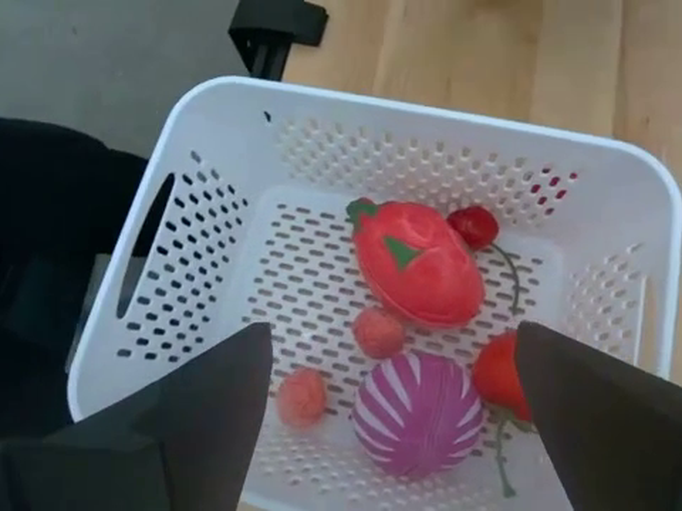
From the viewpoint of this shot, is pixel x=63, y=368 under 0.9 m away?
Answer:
Yes.
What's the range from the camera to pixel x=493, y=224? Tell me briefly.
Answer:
Around 0.226 m.
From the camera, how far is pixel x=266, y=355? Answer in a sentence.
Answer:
Its depth is about 0.098 m.
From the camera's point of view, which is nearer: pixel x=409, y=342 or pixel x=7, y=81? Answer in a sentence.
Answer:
That would be pixel x=409, y=342.
